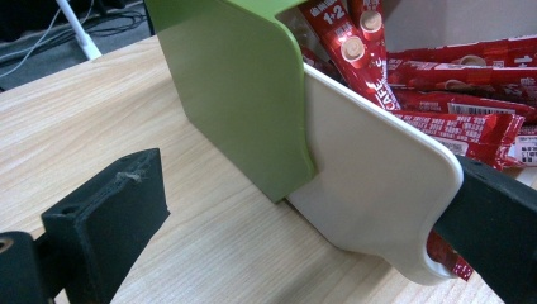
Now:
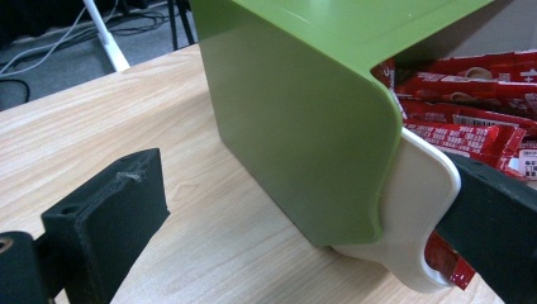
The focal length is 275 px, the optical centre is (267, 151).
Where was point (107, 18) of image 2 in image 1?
[83, 19]
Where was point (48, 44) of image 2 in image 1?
[24, 49]
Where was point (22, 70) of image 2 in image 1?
[0, 75]
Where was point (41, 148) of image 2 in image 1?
[12, 134]
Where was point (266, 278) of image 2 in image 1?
[226, 230]
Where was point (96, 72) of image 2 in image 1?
hidden
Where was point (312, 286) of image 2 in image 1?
[267, 234]
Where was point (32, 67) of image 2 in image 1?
[9, 72]
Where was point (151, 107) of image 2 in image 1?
[120, 91]
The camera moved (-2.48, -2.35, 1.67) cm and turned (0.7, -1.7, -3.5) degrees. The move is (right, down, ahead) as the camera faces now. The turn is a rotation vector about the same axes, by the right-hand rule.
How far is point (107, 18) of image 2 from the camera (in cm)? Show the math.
Match in image 1: (83, 19)
Lens distortion: small
Corrected for the turn = (83, 19) rotated by (-0.7, 1.7, 3.5) degrees = (104, 15)
Disparity in x = 104 - 107 = -3 px, too small to triangulate
Depth ≈ 163.6 cm
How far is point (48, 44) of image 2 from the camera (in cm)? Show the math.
Match in image 1: (24, 49)
Lens distortion: small
Corrected for the turn = (24, 49) rotated by (-0.7, 1.7, 3.5) degrees = (46, 41)
Disparity in y = 41 - 44 = -3 px, too small to triangulate
Depth ≈ 154.6 cm
